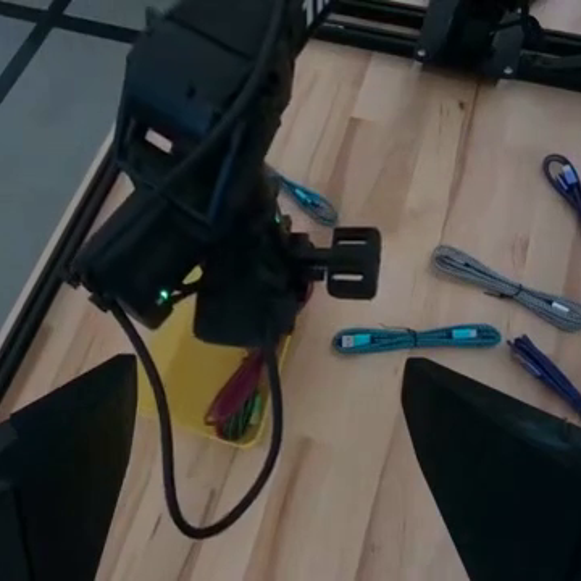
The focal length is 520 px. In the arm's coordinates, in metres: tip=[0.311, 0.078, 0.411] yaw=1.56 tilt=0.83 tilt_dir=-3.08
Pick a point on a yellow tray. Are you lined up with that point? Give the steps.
Yellow tray: at (194, 363)
Going straight down, the gripper lands at: (282, 524)
Gap right in the picture ≈ -0.086 m
Gap up in the picture ≈ 0.155 m
Picture right, in the arm's axes = (cos(yaw), sin(yaw)) = (cos(1.56), sin(1.56)) = (0.011, 1.000)
Picture up, in the arm's axes = (-sin(yaw), cos(yaw)) = (-1.000, 0.011)
Move = gap right × picture right + gap up × picture up = -0.086 × (0.011, 1.000) + 0.155 × (-1.000, 0.011) = (-0.156, -0.084) m
New position = tip + move = (0.311, 0.078) + (-0.156, -0.084) = (0.155, -0.006) m
Length of the move = √((-0.156)² + (-0.084)²) = 0.177 m
Lined up (within 0.02 m)? 0.177 ≥ 0.02, so no
